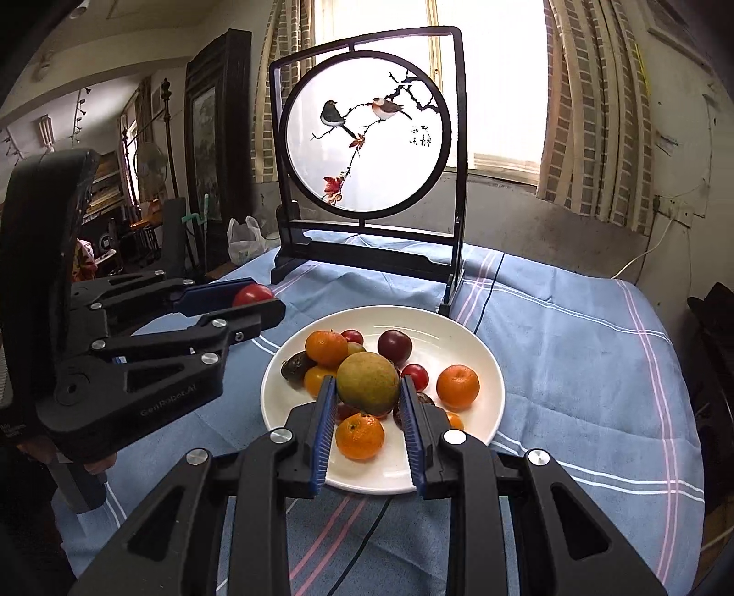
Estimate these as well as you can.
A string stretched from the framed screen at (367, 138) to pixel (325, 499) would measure 481 mm.
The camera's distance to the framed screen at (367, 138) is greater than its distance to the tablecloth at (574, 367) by 82 mm.
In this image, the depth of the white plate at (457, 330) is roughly 345 mm.
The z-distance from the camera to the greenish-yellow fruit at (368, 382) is 112 mm.
